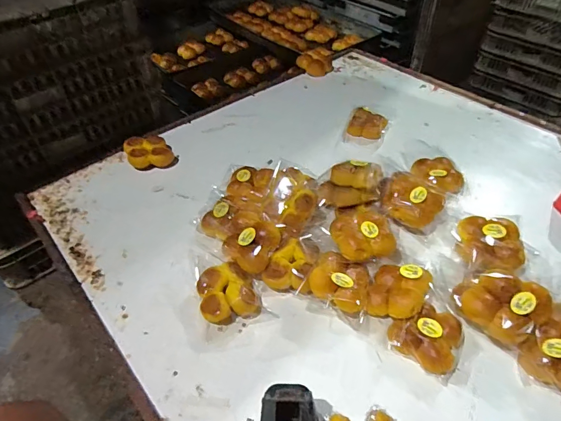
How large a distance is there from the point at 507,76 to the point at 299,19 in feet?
2.979

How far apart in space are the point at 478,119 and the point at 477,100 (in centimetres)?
13.1

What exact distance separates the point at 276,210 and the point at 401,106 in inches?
22.25

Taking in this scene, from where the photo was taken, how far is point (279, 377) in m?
0.641

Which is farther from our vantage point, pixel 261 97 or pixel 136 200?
pixel 261 97

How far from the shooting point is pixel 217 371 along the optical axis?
65.4 centimetres

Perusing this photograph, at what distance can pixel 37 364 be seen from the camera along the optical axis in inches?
36.85

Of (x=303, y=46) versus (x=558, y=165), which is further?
(x=303, y=46)

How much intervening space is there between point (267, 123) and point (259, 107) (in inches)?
3.01

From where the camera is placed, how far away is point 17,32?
31.26 inches

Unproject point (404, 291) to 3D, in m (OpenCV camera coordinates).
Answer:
(0.215, 0.140, 0.679)

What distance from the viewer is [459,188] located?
0.899 meters

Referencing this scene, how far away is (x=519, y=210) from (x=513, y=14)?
3.294 ft

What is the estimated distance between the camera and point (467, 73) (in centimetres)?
161.1

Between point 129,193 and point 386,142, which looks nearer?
point 129,193

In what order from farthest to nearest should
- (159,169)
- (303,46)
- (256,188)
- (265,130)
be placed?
1. (303,46)
2. (265,130)
3. (159,169)
4. (256,188)

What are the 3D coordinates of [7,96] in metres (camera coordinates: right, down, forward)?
(-0.593, -0.248, 0.848)

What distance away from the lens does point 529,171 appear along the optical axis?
97.6 centimetres

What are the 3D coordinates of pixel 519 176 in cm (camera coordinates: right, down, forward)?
(59.4, -8.5, 97.0)

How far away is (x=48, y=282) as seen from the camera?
107.3 centimetres

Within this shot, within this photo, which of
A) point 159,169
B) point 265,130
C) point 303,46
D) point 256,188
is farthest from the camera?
point 303,46

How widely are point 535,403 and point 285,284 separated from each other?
1.402 feet

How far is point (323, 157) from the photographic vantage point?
41.15 inches
